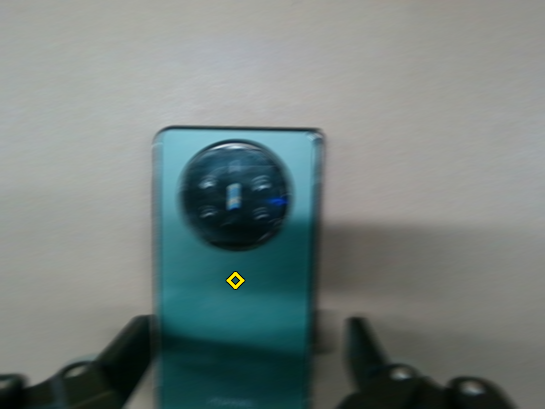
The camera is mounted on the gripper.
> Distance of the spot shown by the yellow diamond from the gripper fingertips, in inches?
1.4 in
